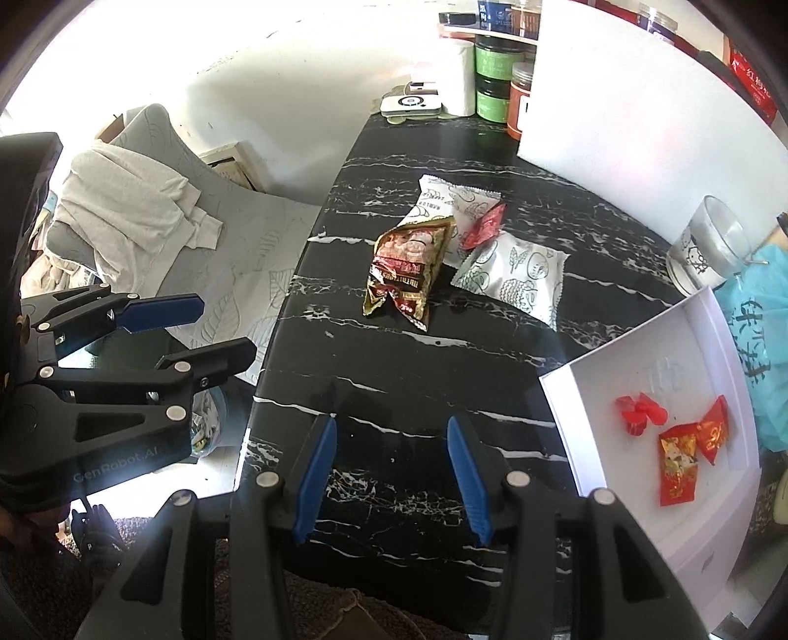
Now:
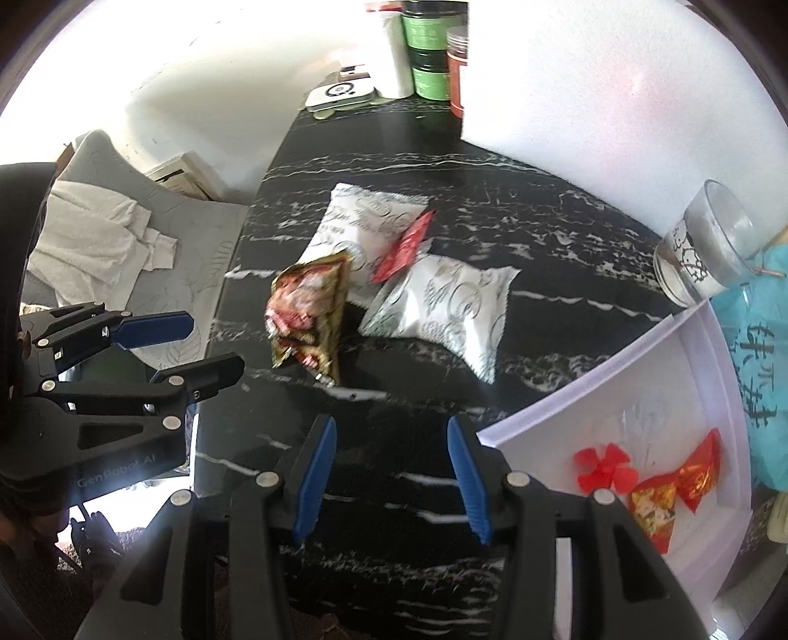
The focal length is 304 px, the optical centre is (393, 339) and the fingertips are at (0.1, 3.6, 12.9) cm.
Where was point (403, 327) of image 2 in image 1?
[487, 284]
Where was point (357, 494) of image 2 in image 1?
[436, 432]
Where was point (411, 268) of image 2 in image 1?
[497, 238]
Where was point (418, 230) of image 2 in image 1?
[496, 215]
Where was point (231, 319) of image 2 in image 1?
[315, 276]
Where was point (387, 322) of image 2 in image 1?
[476, 279]
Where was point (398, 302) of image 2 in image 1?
[487, 261]
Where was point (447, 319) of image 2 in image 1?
[525, 277]
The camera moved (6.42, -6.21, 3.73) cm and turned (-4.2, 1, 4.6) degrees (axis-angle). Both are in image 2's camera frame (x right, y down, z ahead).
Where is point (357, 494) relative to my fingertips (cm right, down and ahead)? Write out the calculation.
In image 1: (436, 432)
Lens distortion: too large to triangulate
Depth by eye ~ 20.7 cm
Right of the camera ~ -2.7 cm
Down from the camera ~ 11.7 cm
Offset = (right, down, depth) - fingertips = (-2.7, 11.7, 20.7) - (0.1, 3.6, 12.9) = (-2.8, 8.1, 7.8) cm
Would closing now pinch that exact spot? no
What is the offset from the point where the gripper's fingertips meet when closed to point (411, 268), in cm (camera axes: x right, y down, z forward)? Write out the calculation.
In image 1: (497, 238)
Lens distortion: too large to triangulate
Depth by eye ~ 19.3 cm
Right of the camera = (x - centre x) * depth / focal length = (411 - 393) * 19.3 / 304 = 1.1 cm
Down from the camera = (y - centre y) * depth / focal length = (268 - 339) * 19.3 / 304 = -4.5 cm
Offset = (right, down, depth) - fingertips = (1.1, -4.5, 19.3) - (0.1, 3.6, 12.9) = (1.0, -8.1, 6.4) cm
Would closing now pinch that exact spot? no
